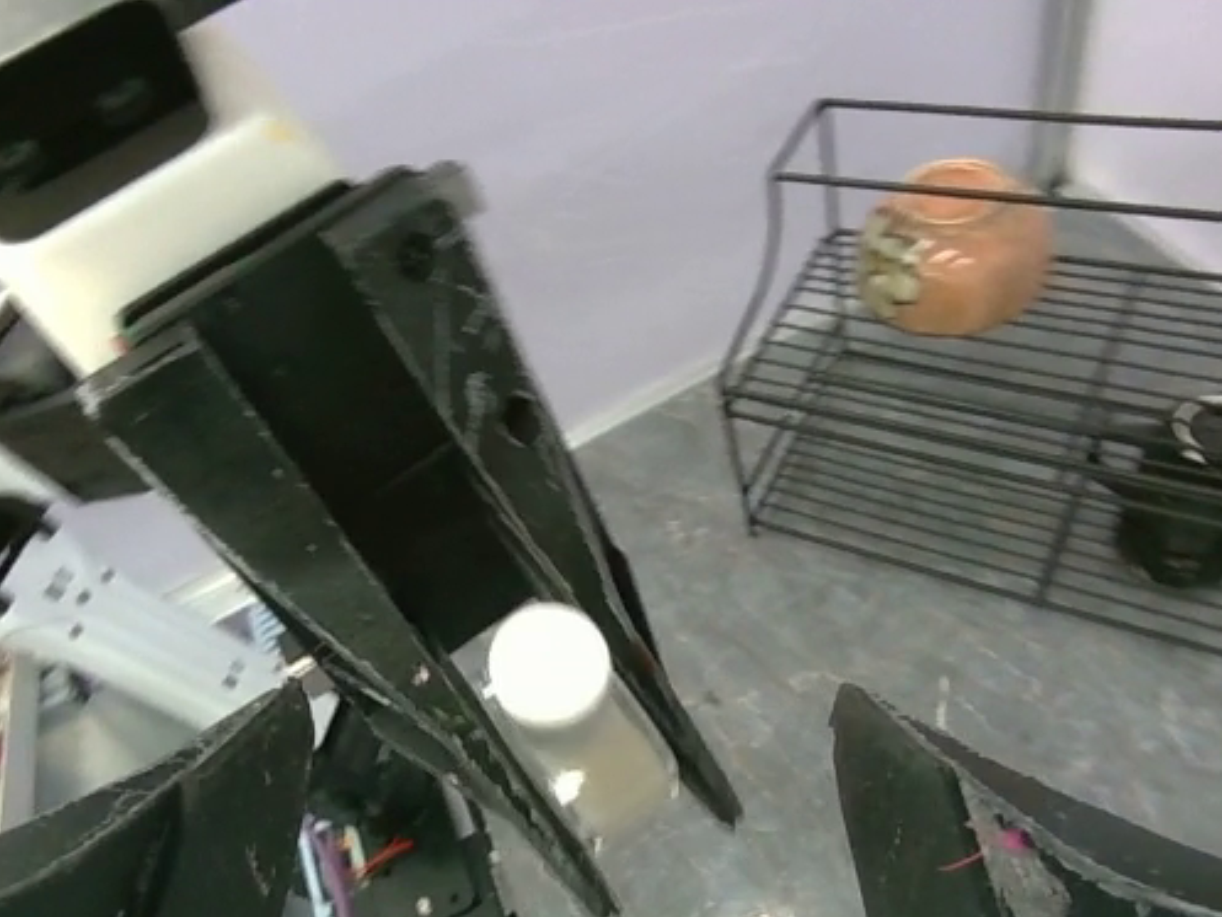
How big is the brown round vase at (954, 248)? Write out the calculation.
True size ≈ 11.8 cm
Endpoints: (861, 248), (1051, 248)
Size in pixels = 1051 − 861 = 190 px
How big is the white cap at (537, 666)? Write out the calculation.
True size ≈ 2.0 cm
Endpoints: (488, 666), (611, 666)
Size in pixels = 611 − 488 = 123 px
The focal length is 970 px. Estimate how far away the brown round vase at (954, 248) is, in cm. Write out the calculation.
Depth = focal length × true size ÷ size in pixels = 970 × 11.8 ÷ 190 = 60.2 cm
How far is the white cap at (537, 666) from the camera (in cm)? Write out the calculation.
Depth = focal length × true size ÷ size in pixels = 970 × 2.0 ÷ 123 = 15.8 cm
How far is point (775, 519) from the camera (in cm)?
76.7
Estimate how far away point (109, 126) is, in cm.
14.6
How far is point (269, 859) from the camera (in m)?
0.127
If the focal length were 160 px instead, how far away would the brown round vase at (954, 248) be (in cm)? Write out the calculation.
Depth = focal length × true size ÷ size in pixels = 160 × 11.8 ÷ 190 = 9.9 cm
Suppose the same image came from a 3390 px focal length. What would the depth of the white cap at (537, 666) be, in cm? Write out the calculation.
Depth = focal length × true size ÷ size in pixels = 3390 × 2.0 ÷ 123 = 55.1 cm
